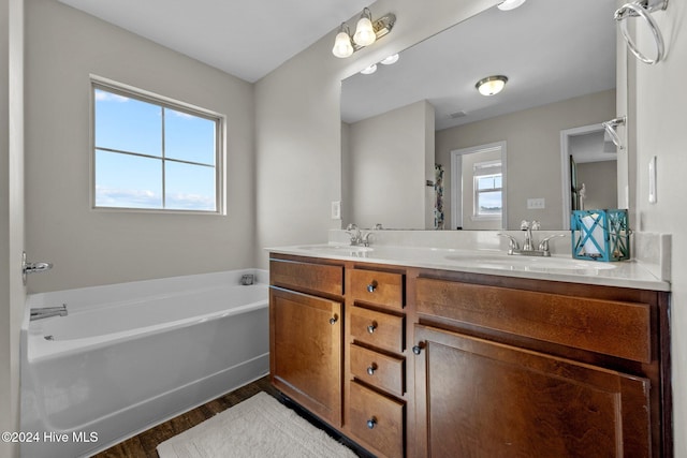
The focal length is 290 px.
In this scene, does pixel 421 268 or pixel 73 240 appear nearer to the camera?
pixel 421 268

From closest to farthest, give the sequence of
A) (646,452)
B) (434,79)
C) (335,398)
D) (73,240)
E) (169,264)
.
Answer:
(646,452), (335,398), (434,79), (73,240), (169,264)

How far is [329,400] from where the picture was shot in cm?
134

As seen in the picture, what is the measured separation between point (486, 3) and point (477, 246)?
1148mm

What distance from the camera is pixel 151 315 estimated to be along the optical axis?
2.16 metres

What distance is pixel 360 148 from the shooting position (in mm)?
1924

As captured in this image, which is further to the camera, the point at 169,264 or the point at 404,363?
the point at 169,264

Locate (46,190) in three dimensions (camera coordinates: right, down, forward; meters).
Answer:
(-1.83, -0.24, 1.78)

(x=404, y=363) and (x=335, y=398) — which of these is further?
(x=335, y=398)

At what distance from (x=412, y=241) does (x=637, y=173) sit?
3.13 feet

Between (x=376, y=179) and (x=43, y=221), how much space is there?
207 centimetres

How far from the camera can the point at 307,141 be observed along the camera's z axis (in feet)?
7.55

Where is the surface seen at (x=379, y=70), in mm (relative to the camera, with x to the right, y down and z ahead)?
(224, -989, 1798)

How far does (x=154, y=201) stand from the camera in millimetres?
2348

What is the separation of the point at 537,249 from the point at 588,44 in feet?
2.76

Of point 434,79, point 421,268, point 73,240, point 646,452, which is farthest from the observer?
point 73,240

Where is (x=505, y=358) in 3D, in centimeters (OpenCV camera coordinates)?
(45, 36, 81)

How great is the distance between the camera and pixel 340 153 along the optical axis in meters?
2.04

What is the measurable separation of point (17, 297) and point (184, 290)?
1.20 m

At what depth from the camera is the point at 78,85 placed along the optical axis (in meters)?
1.90

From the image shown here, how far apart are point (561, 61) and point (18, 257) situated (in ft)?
8.06

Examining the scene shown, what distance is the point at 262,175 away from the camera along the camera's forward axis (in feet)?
9.08

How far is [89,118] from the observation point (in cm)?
195
